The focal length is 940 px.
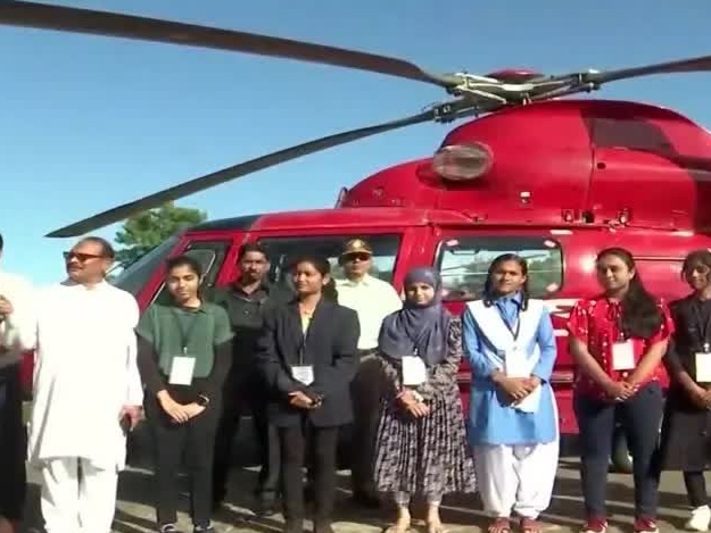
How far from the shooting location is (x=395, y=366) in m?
5.06

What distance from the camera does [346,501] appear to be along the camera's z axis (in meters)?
5.95

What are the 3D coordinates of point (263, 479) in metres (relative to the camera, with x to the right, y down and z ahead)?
(-0.55, 1.26, 5.59)

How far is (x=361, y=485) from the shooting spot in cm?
577

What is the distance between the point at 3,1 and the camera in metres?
3.68

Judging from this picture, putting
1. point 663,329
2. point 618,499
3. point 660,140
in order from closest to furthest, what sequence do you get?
point 663,329 → point 618,499 → point 660,140

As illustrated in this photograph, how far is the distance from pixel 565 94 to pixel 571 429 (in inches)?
93.1

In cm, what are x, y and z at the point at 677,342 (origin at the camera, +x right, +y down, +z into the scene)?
(177, 42, 517)

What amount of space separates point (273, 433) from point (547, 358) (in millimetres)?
1551

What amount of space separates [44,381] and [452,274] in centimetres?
297

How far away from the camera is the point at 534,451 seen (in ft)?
16.6

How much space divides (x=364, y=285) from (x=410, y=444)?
1104 mm

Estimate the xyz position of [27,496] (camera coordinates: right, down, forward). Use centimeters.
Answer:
(-213, 150, 615)

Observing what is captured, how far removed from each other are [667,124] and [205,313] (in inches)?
171

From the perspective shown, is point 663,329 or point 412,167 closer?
point 663,329

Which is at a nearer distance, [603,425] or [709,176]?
[603,425]

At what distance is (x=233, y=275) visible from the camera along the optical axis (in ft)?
21.4

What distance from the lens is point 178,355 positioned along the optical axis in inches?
193

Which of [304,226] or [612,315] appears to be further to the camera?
[304,226]

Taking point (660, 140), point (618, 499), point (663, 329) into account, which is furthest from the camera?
point (660, 140)

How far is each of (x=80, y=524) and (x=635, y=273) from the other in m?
3.18

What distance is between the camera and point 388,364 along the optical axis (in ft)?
16.7

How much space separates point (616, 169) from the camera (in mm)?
6948
